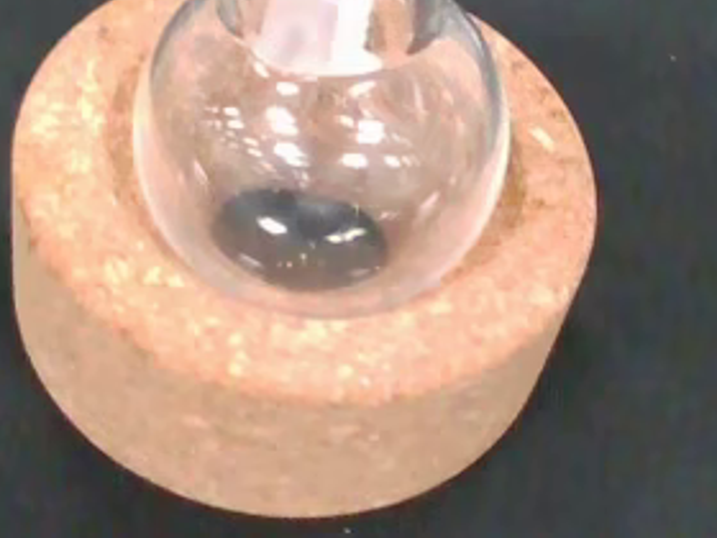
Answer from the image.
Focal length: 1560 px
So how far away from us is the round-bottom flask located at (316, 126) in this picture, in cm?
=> 18.9 cm
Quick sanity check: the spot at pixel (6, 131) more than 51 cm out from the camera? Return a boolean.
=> false
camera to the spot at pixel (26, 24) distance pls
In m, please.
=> 0.257 m
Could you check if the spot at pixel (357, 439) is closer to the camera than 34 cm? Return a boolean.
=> true
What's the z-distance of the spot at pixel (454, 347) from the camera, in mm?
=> 195 mm
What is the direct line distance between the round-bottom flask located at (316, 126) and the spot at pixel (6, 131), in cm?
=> 7.3 cm
